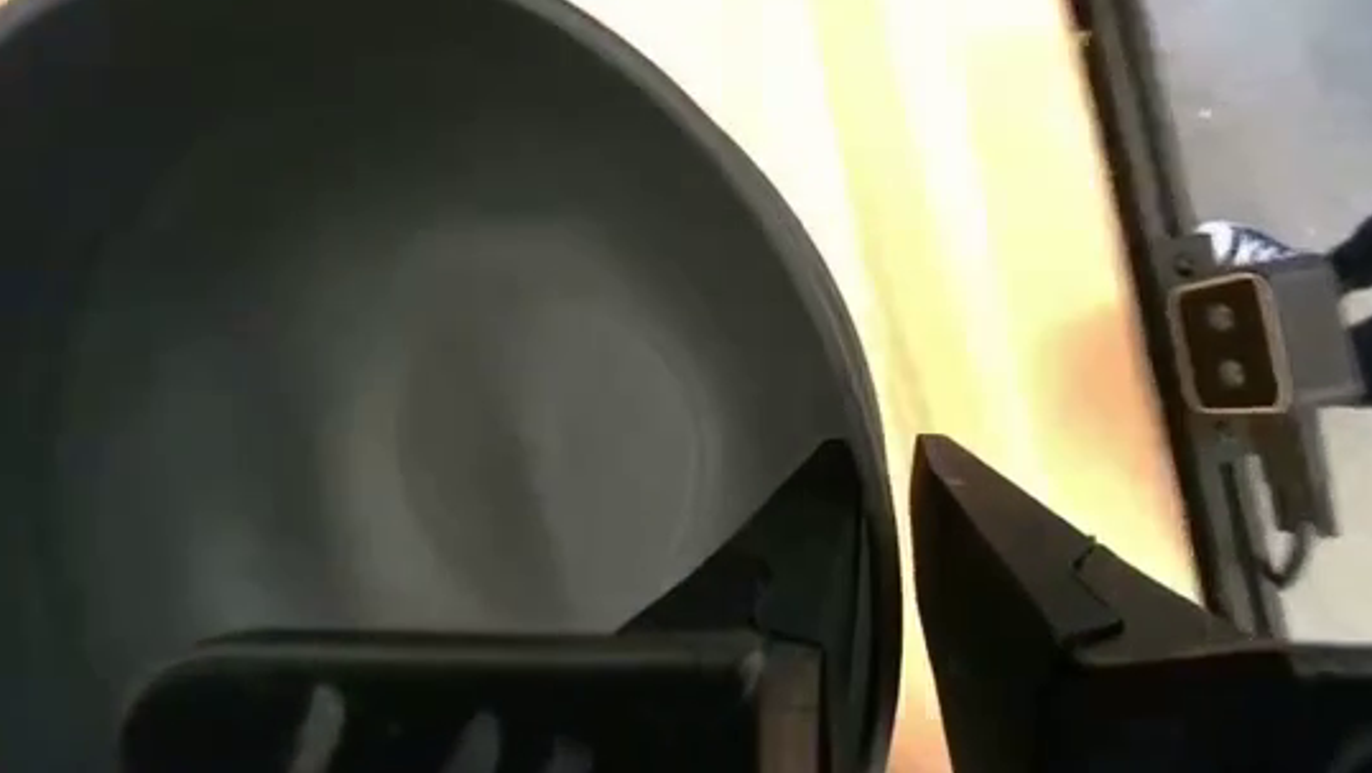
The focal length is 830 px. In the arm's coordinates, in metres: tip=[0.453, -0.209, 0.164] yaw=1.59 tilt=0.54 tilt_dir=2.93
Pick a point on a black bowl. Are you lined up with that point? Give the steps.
Black bowl: pixel (427, 360)
Spot straight below the gripper: (774, 474)
Offset right in the picture ≈ -0.072 m
Offset up in the picture ≈ 0.019 m
Picture right, in the arm's axes = (cos(yaw), sin(yaw)) = (cos(1.59), sin(1.59)) = (-0.019, 1.000)
Picture up, in the arm's axes = (-sin(yaw), cos(yaw)) = (-1.000, -0.019)
Move = offset right × picture right + offset up × picture up = -0.072 × (-0.019, 1.000) + 0.019 × (-1.000, -0.019) = (-0.018, -0.072) m
Goal = tip + move = (0.453, -0.209) + (-0.018, -0.072) = (0.435, -0.281) m
Length of the move = √((-0.018)² + (-0.072)²) = 0.074 m
Lined up (within 0.02 m)? 0.074 ≥ 0.02, so no
